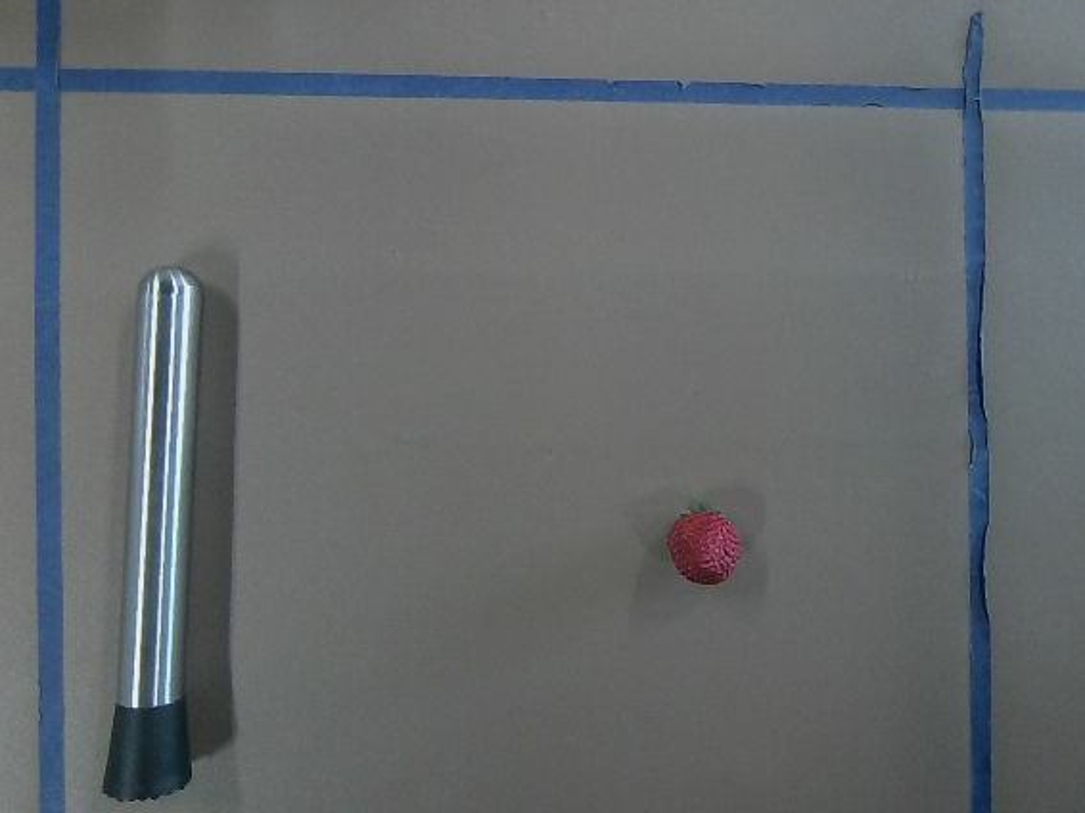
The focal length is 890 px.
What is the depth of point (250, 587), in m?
0.372
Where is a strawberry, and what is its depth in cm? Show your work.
Location: (704, 543)
Opposite edges: (678, 520), (730, 572)
Span in the image = sqrt((730 - 678)^2 + (572 - 520)^2) = 74 px
Physical span ≈ 3.0 cm
Distance = focal length * physical span / span in the image = 890 * 3.0 / 74 = 36.1 cm
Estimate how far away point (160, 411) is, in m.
0.351
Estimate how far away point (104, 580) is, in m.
0.366
